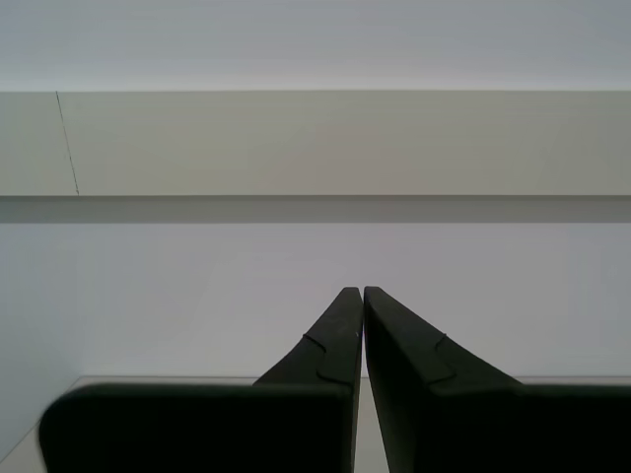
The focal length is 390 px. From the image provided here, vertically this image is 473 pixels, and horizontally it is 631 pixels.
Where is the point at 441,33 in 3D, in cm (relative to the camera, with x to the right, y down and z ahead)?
(13.2, -23.2, 43.0)

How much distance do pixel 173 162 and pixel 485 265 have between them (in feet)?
1.459

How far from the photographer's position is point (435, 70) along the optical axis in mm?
443

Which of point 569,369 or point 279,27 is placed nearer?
point 279,27

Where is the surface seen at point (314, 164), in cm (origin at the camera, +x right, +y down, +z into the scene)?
(-1.2, -9.5, 48.7)

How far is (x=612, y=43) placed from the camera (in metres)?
0.437

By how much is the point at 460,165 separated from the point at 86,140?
465 mm

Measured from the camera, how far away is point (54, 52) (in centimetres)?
43.1

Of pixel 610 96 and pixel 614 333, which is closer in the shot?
pixel 610 96

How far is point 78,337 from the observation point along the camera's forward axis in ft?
1.876

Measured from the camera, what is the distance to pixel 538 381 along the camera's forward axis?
59.5 cm

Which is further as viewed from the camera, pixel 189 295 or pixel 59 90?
pixel 189 295

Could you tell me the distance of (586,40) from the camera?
0.434 m

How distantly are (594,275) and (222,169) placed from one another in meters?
0.544

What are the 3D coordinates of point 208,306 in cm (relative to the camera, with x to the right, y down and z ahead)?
(-16.7, 9.7, 56.2)

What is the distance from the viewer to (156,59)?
43.5 cm

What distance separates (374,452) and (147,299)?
0.370m

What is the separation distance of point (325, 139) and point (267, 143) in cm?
7.2

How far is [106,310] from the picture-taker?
56.0 cm

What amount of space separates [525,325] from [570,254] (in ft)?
0.405

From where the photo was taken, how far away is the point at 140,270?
0.542 metres
